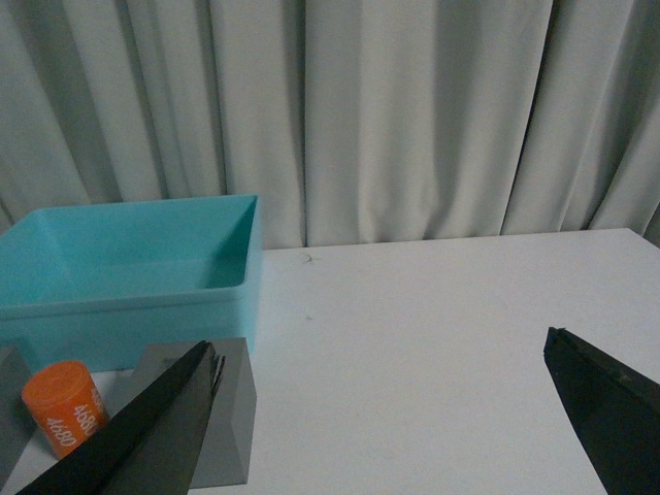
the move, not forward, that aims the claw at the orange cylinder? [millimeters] 215 mm left, 181 mm down
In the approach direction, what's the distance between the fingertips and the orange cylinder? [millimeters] Approx. 137 mm
